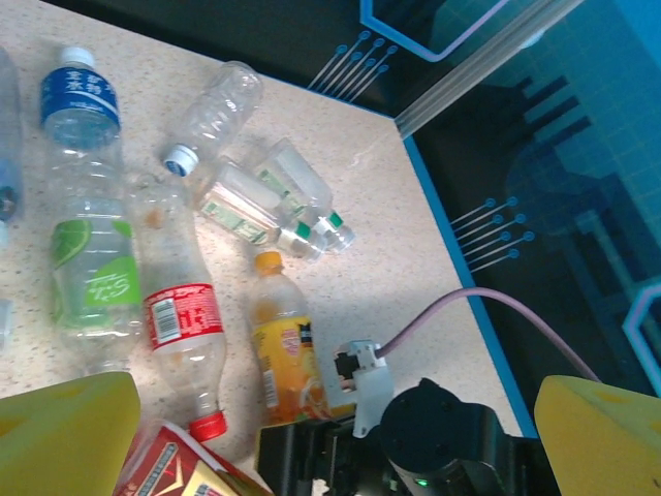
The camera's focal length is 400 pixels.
**The spot at (396,363) and the blue-labelled bottle located at (77,109): which of them is farther from the lens?**
the spot at (396,363)

**How much larger is the depth of the spot at (506,155) than that of the spot at (59,214)? Round it.**
approximately 0.45 metres

**the depth at the spot at (62,351)? Round it.**
approximately 0.32 metres

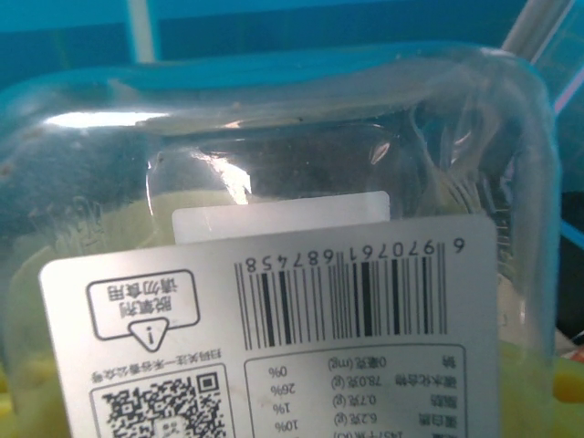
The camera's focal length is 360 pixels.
**The spot at (213,29) and the spot at (548,60): which of them is farther from the lens?**
the spot at (548,60)

**the depth at the spot at (145,26)? Round it.**
approximately 0.20 metres

